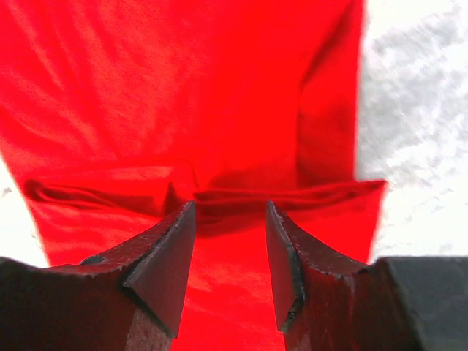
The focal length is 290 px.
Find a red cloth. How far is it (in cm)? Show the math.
Position in the image: (142, 107)
Endpoints: (14, 175), (352, 175)
Size in pixels = 352 - 14 = 338 px
True size: about 22.5 cm
Depth = focal length * true size / size in pixels = 290 * 22.5 / 338 = 19.3 cm
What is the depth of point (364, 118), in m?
0.174
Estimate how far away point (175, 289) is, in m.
0.106
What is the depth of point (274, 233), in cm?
10.8
